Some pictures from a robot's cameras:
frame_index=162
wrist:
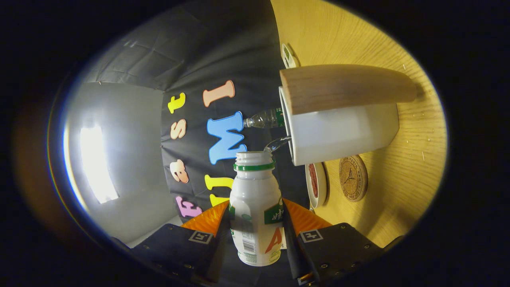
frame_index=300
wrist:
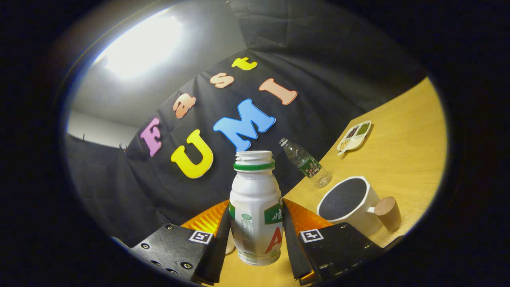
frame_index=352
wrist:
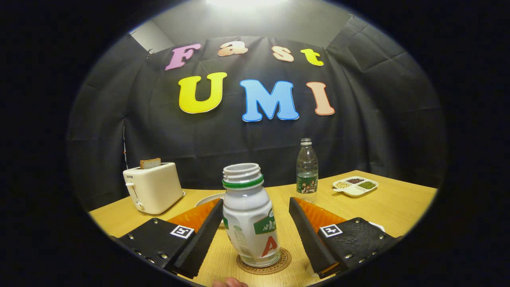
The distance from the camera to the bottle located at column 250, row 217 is 10.2 centimetres.
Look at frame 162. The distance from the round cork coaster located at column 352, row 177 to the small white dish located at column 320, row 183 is 13.0 centimetres.
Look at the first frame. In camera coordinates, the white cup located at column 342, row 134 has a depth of 7.0 centimetres.
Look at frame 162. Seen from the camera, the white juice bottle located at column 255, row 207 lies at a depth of 9.7 centimetres.
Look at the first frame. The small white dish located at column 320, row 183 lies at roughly 27.9 centimetres from the camera.
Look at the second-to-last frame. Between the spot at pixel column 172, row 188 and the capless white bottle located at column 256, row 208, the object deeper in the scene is the spot at pixel column 172, row 188.
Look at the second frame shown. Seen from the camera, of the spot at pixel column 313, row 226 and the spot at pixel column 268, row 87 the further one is the spot at pixel column 268, row 87.
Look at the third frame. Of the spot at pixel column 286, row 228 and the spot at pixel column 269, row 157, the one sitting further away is the spot at pixel column 269, row 157.
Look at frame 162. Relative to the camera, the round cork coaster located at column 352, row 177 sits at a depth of 15.7 centimetres.
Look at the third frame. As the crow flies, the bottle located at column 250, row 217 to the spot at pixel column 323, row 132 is 78.8 centimetres.
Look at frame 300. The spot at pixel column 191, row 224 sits 7.7 centimetres from the camera.
